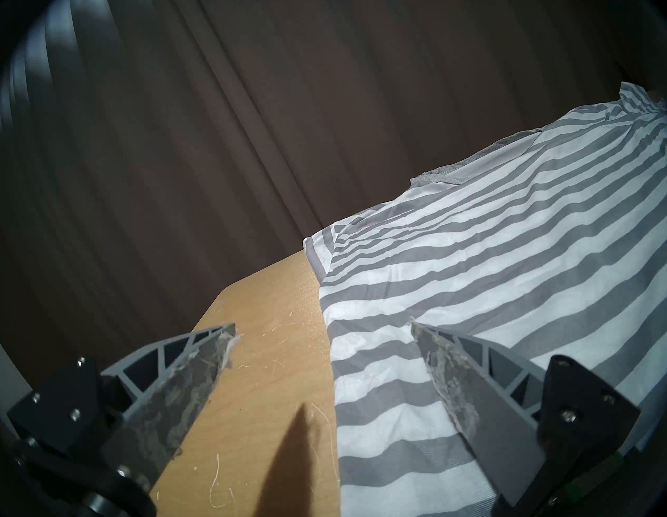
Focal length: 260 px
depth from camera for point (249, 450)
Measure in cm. approx. 13 cm
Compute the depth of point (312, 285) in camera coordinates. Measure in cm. approx. 29 cm
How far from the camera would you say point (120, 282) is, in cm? approx. 105 cm
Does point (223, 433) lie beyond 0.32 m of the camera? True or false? false
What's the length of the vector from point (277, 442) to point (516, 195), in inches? approx. 11 in
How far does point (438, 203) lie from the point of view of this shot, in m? approx. 0.29 m
